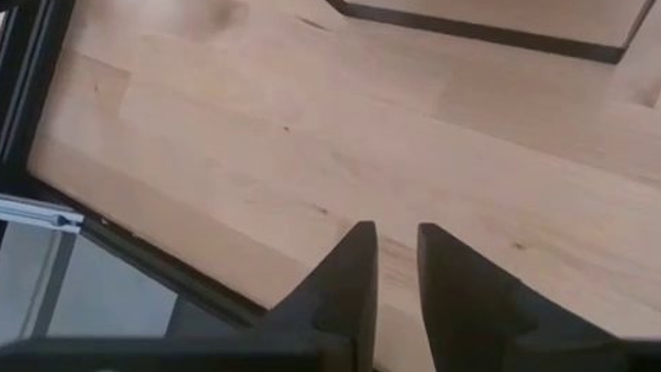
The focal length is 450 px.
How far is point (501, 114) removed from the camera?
303 millimetres

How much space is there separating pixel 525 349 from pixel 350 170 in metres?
0.299

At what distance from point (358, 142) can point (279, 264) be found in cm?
12.1

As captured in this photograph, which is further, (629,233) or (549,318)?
(629,233)

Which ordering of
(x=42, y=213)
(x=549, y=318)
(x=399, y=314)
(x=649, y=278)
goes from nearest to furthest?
(x=549, y=318) → (x=649, y=278) → (x=399, y=314) → (x=42, y=213)

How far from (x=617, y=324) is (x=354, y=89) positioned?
0.792ft

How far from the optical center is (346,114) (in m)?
0.352

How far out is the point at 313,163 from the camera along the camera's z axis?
1.196 feet

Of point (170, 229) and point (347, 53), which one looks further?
point (170, 229)

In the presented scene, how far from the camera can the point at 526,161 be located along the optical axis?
29.6 centimetres

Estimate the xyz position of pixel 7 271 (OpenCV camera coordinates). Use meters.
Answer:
(-0.353, 0.093, 0.518)

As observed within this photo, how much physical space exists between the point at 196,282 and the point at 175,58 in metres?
0.208

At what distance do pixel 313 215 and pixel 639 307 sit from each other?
23.3 centimetres

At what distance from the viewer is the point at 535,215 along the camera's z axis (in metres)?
0.294

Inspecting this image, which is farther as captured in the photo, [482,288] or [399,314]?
[399,314]

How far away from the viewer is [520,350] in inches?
2.18

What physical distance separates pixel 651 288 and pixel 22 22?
62.1 centimetres

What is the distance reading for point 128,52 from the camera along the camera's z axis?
1.483 feet

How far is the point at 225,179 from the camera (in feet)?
1.316

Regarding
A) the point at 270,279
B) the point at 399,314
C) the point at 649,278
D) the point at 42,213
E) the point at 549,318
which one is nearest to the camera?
the point at 549,318

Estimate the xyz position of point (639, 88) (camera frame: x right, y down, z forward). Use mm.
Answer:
(195, -62, 266)

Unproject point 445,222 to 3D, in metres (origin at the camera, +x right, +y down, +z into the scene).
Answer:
(0.083, 0.026, 0.320)

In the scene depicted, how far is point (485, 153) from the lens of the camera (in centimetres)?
30.8
